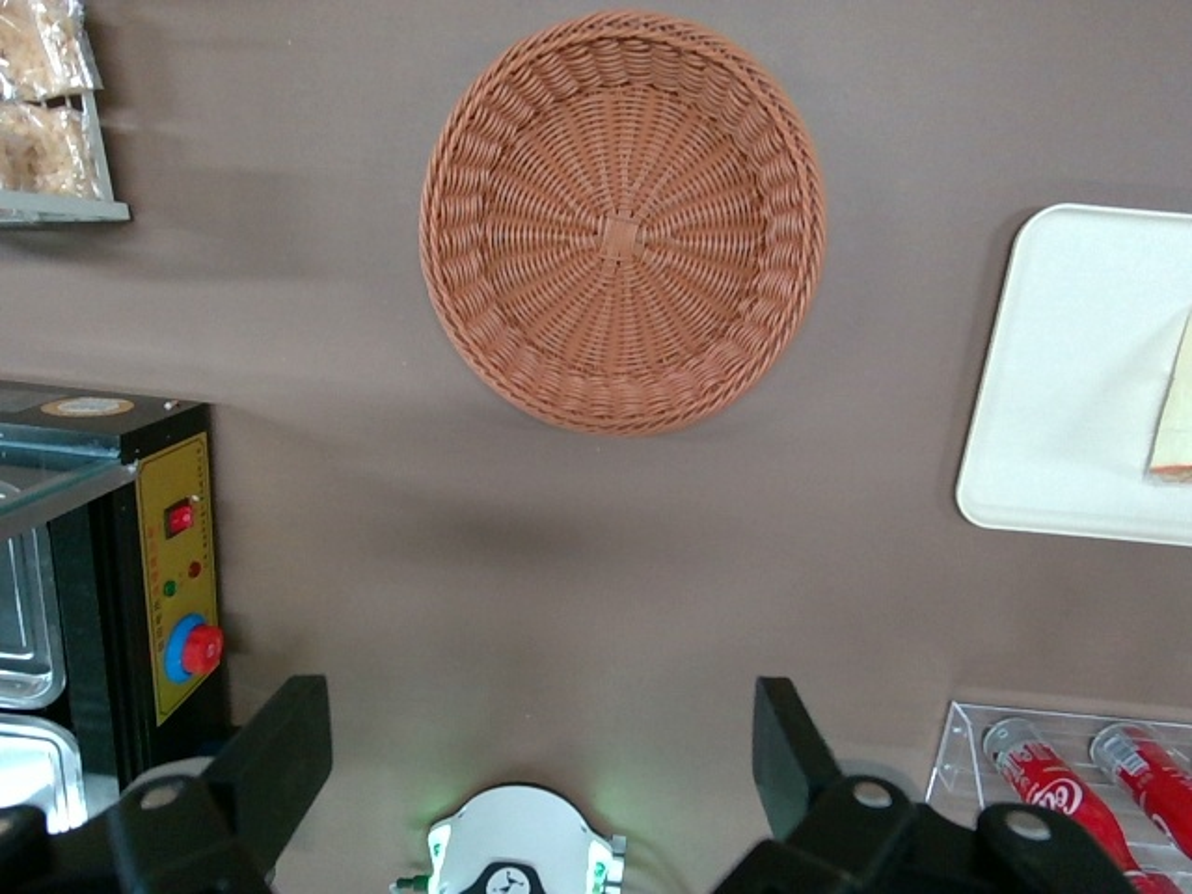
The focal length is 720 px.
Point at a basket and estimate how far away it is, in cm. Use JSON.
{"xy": [623, 196], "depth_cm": 55.6}
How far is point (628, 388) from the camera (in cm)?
58.3
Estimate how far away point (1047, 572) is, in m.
0.64
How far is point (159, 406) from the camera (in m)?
0.59
